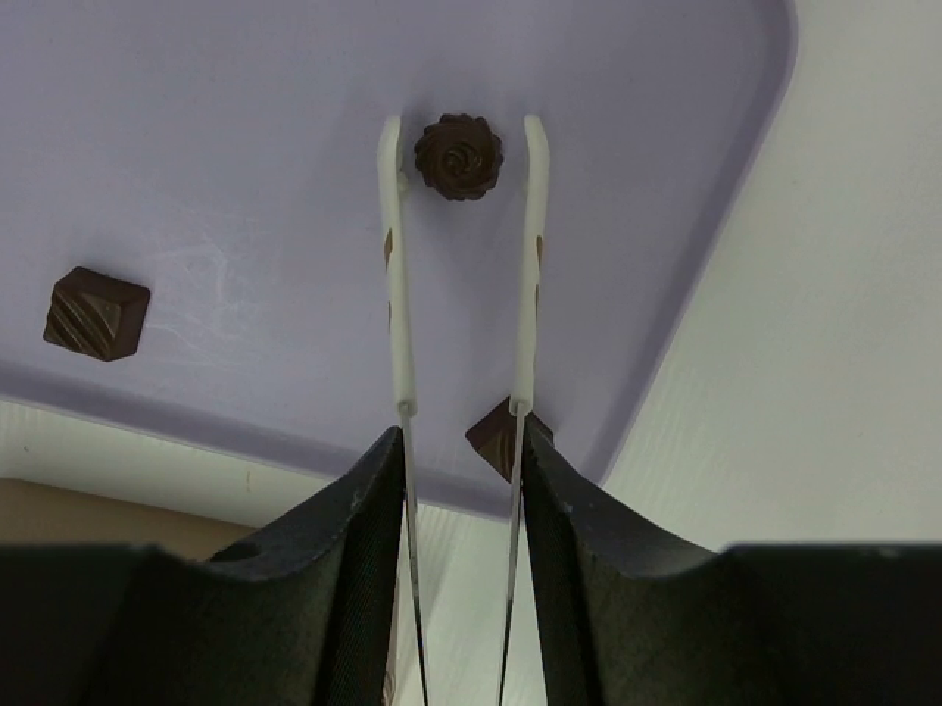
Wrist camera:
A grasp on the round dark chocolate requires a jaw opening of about 30 mm.
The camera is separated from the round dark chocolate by 191 mm.
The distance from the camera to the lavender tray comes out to 193 mm.
